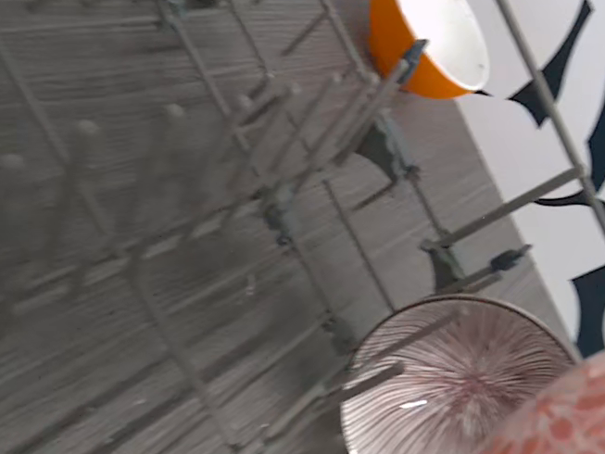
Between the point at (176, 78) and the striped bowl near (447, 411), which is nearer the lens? The striped bowl near (447, 411) is nearer.
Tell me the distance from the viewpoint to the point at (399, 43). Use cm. The camera is 47.1 centimetres from the point at (399, 43).
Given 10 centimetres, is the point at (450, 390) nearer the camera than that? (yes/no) No
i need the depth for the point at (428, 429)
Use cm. Estimated at 28.3 centimetres.
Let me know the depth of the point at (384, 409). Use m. The point at (384, 409) sits about 0.280 metres away.
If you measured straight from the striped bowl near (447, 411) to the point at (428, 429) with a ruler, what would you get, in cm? Around 1.2 centimetres, point to point.
